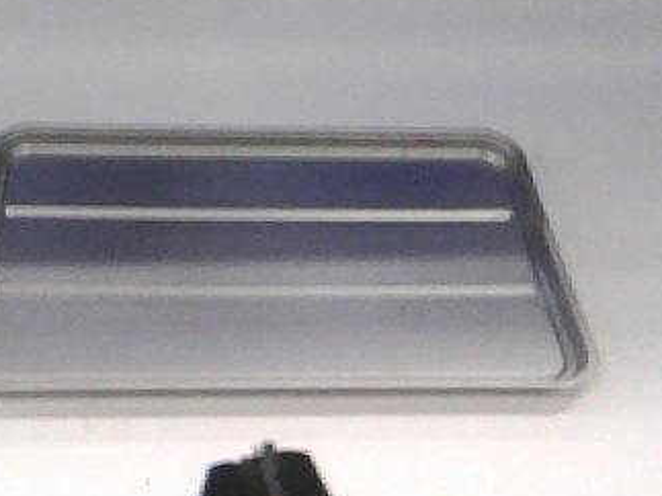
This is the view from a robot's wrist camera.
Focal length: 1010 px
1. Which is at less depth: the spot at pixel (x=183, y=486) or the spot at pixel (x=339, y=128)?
The spot at pixel (x=183, y=486)
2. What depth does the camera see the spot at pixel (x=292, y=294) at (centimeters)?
40 cm
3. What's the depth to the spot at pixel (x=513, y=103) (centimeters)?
50 cm
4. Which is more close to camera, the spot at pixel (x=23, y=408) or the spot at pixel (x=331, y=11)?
The spot at pixel (x=23, y=408)
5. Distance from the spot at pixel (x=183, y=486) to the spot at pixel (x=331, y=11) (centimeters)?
30 cm
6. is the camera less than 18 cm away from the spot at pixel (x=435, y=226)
No
